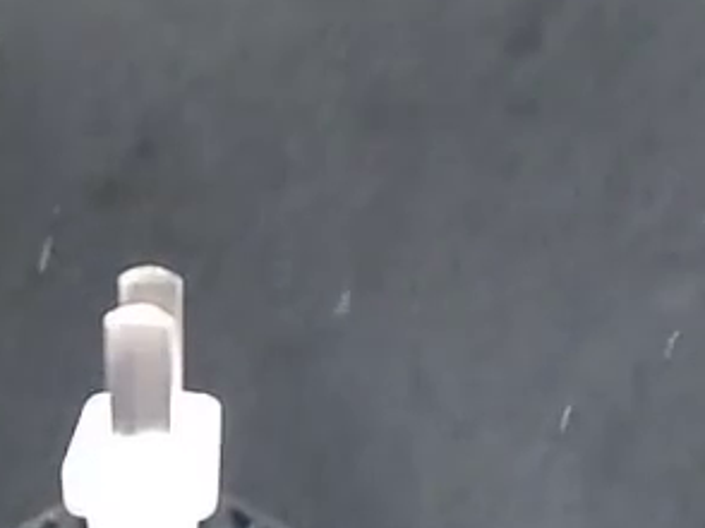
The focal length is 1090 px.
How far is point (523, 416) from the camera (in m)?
0.156
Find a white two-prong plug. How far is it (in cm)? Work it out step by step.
Location: (145, 462)
Opposite edges: (65, 506), (203, 520)
Span in the image = sqrt((203 - 65)**2 + (520 - 506)**2) = 139 px
Physical span ~ 1.5 cm
Distance = focal length * physical span / span in the image = 1090 * 1.5 / 139 = 11.8 cm
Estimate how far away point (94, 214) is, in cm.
14.9
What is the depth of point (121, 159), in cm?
14.9
